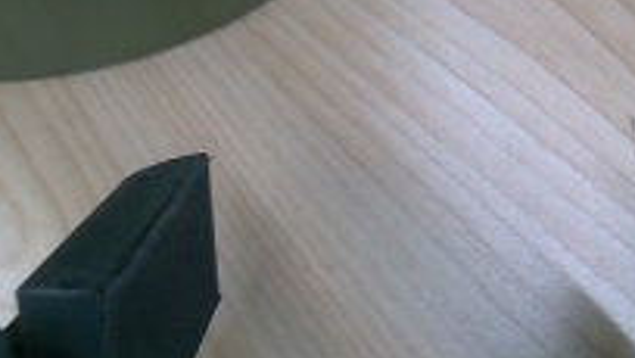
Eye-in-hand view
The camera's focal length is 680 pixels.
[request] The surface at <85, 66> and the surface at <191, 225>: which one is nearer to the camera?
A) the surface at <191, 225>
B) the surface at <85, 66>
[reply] A) the surface at <191, 225>
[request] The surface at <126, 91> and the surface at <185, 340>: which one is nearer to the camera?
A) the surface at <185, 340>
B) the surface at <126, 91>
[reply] A) the surface at <185, 340>
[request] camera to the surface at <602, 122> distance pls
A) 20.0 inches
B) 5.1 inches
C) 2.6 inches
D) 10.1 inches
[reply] B) 5.1 inches
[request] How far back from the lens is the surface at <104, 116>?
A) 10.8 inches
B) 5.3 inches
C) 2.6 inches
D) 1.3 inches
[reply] B) 5.3 inches
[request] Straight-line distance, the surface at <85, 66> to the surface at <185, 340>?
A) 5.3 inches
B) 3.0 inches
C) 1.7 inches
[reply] B) 3.0 inches
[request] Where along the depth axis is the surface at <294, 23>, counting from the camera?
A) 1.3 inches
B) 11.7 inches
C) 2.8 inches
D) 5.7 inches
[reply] D) 5.7 inches
